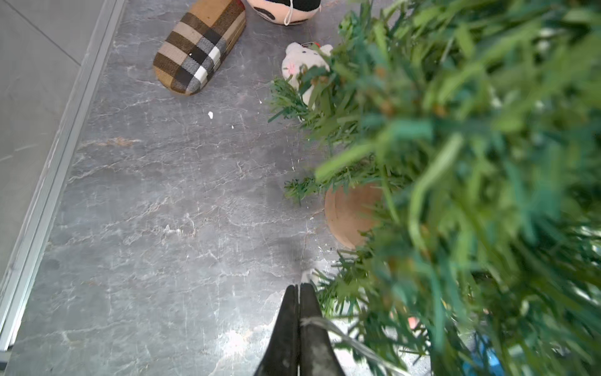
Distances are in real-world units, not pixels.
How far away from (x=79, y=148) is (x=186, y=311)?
23.0 cm

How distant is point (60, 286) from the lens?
0.763 feet

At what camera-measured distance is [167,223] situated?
10.16 inches

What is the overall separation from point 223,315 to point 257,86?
28.5 centimetres

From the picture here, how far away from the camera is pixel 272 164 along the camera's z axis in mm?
289

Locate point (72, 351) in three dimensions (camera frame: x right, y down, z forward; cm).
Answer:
(-24.2, 17.1, 22.3)

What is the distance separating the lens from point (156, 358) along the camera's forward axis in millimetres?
231

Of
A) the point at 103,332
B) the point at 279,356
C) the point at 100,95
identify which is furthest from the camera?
the point at 100,95

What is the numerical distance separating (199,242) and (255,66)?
0.799ft

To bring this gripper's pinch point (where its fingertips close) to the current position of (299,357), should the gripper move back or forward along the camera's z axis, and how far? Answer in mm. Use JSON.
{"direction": "back", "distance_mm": 29}

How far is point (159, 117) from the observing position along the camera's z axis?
0.925 ft

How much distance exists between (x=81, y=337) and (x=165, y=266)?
101 mm

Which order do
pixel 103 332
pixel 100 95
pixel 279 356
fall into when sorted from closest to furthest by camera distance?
pixel 279 356 → pixel 103 332 → pixel 100 95

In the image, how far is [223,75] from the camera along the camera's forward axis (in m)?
0.305

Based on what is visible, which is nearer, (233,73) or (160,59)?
(160,59)

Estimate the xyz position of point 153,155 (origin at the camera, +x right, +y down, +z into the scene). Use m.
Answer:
(-0.189, -0.029, 0.272)

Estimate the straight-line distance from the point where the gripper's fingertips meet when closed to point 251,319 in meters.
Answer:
0.195

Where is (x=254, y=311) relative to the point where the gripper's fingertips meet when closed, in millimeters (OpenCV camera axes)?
(-54, 97, 156)

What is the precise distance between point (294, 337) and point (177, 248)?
238 mm

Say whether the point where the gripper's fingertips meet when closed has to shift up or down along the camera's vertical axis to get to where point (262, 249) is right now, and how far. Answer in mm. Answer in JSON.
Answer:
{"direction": "down", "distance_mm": 32}

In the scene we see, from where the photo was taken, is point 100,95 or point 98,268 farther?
point 100,95

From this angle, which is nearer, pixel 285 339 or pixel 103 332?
pixel 285 339

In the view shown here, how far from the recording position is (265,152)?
0.291 meters

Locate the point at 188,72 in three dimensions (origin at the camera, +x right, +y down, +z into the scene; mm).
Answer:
(-142, -128, 267)

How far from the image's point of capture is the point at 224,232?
265mm

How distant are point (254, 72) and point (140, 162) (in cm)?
19.2

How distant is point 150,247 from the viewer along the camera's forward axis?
0.251 m
